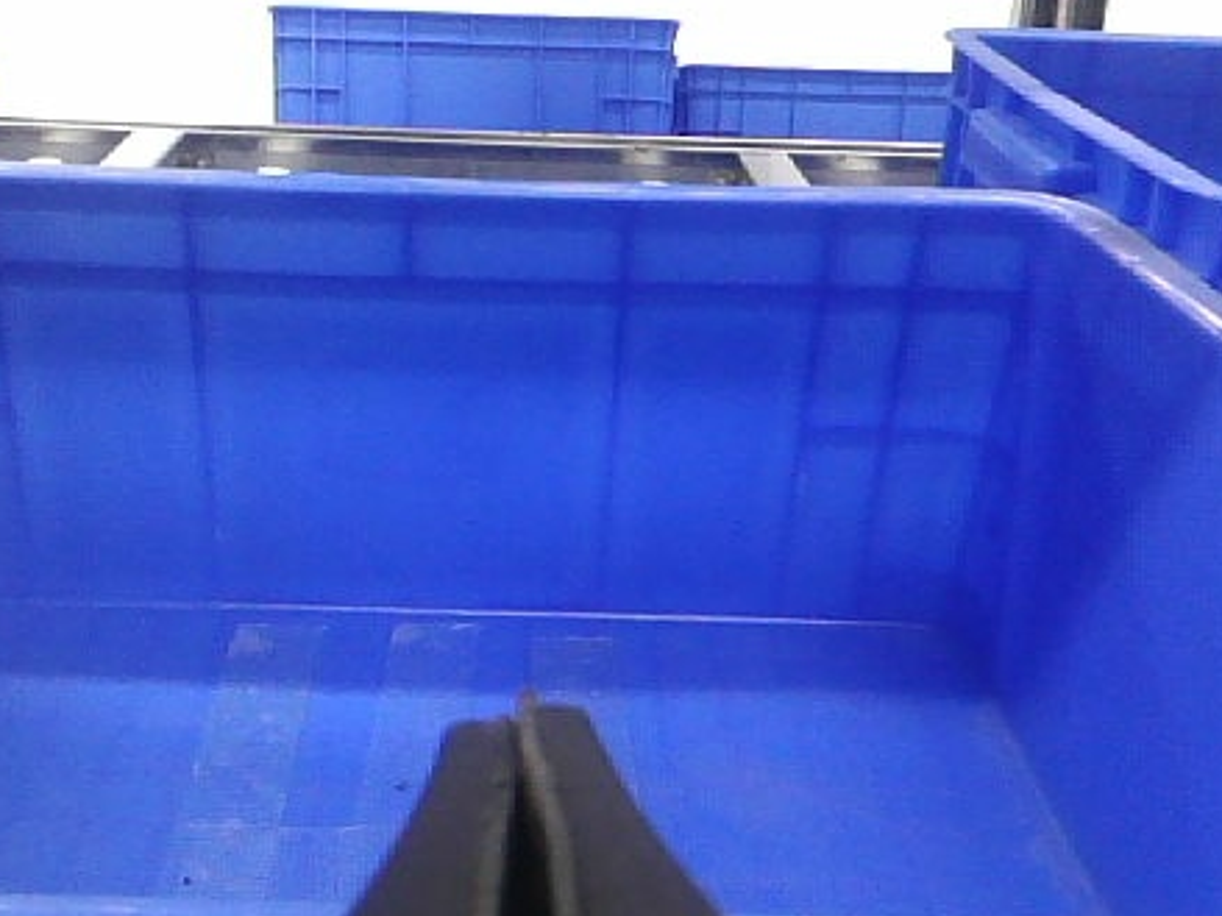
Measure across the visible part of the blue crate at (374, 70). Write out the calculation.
Real span ~ 42.8 cm
Edges: (277, 64), (672, 79)
Span in the image = sqrt((672 - 277)**2 + (79 - 64)**2) = 395 px
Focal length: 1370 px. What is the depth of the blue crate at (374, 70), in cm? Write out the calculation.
Depth = focal length * real span / span in the image = 1370 * 42.8 / 395 = 148.4 cm
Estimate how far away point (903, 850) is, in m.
0.410
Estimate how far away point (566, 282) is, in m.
0.438
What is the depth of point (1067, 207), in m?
0.425
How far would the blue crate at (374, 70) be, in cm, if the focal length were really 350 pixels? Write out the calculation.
Depth = focal length * real span / span in the image = 350 * 42.8 / 395 = 37.9 cm
